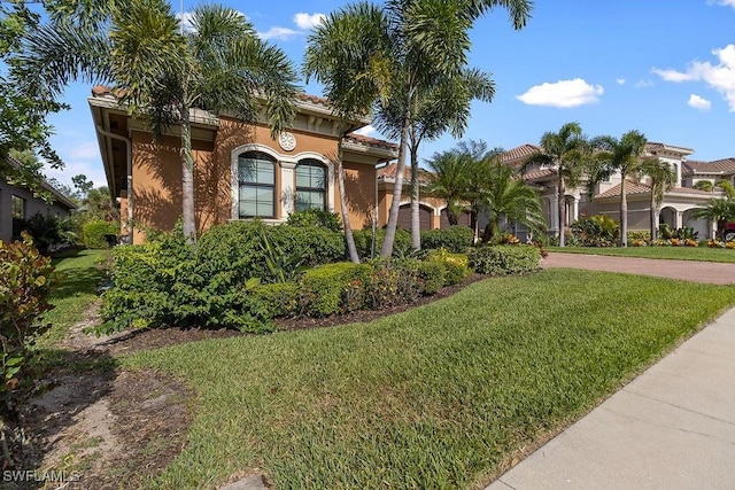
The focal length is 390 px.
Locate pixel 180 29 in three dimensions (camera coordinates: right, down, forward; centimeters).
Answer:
(-377, -436, 785)

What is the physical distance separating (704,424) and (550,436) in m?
1.32

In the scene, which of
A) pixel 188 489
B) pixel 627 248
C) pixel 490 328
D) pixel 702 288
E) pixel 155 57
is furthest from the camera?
pixel 627 248

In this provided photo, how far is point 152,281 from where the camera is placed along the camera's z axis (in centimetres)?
582

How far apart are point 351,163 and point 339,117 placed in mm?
3402

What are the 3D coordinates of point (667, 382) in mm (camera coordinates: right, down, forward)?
(2959, 1358, 3828)

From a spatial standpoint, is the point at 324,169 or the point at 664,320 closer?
the point at 664,320

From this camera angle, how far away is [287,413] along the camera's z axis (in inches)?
128

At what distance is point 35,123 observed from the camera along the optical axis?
6426 mm

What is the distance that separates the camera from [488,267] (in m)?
10.9

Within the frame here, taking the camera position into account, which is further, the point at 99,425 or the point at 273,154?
the point at 273,154

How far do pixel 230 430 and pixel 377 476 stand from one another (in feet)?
4.11

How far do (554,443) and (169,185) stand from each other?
34.5ft

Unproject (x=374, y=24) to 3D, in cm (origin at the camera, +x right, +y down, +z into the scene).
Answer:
(17, -502, 884)

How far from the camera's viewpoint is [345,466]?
8.37ft

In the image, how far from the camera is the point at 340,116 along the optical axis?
9609mm

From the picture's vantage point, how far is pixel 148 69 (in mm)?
6688

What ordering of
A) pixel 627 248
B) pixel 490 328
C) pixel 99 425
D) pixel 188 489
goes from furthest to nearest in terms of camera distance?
pixel 627 248 > pixel 490 328 > pixel 99 425 > pixel 188 489

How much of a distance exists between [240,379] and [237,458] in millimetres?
1405

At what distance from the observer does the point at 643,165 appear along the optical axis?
2220cm

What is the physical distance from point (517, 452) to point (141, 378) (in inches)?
149

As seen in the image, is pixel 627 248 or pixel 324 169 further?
pixel 627 248

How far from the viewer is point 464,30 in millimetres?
8062
